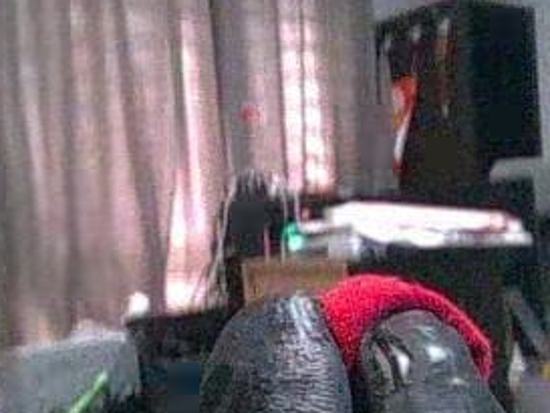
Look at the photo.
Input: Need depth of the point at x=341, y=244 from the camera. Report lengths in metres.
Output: 1.055
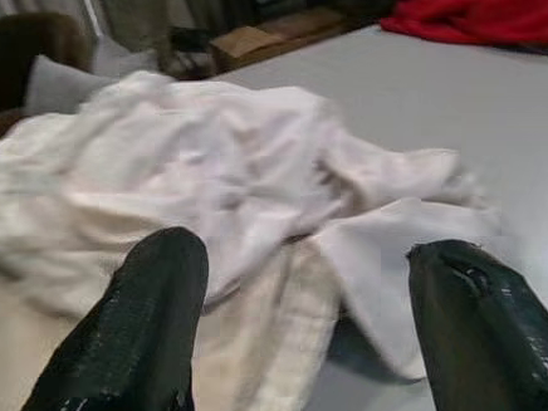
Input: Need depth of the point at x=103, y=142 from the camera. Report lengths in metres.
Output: 0.325
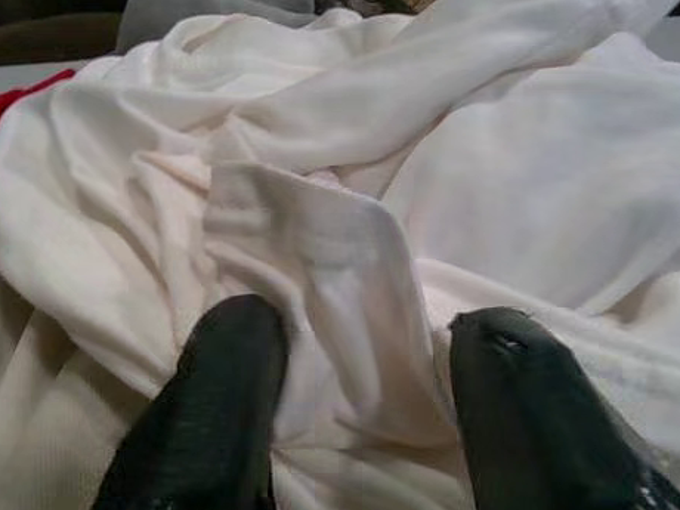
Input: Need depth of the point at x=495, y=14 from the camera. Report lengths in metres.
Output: 0.147
